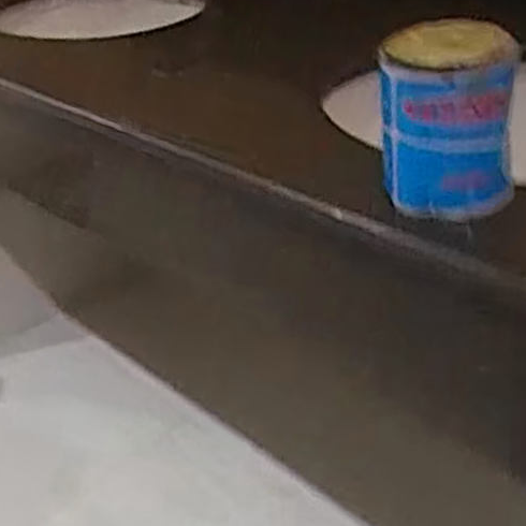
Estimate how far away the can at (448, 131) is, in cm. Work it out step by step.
Endpoints: (450, 17), (450, 222)
Actual span: about 16.5 cm
Span in pixels = 222 - 17 = 205 px
Focal length: about 840 px
Depth = focal length * actual span / span in pixels = 840 * 16.5 / 205 = 67.6 cm
